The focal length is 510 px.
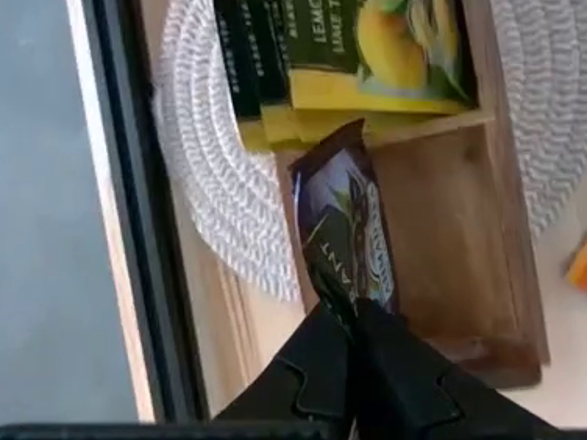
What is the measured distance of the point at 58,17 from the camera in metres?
1.289

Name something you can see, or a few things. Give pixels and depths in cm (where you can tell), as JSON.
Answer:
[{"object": "dark blue-black tea sachet", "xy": [347, 233]}, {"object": "white woven mat", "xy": [216, 186], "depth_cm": 24.3}]

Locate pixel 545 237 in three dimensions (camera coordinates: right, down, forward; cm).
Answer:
(10.3, 0.7, 20.2)

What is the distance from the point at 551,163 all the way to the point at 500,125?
56mm

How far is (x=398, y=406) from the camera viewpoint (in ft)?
0.216

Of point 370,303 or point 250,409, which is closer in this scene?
point 250,409

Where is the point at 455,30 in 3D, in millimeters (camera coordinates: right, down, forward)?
(51, -60, 160)

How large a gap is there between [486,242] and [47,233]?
1370mm

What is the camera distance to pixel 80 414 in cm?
137.2

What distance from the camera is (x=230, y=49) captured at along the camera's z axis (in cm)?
16.5

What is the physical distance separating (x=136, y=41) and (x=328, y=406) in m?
0.237

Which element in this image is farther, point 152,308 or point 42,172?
point 42,172

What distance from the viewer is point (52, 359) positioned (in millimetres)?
1387

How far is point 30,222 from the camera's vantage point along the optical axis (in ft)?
4.501

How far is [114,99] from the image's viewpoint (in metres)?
0.252

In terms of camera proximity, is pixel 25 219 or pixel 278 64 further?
pixel 25 219

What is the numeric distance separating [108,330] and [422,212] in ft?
4.160

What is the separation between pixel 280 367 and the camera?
72 millimetres
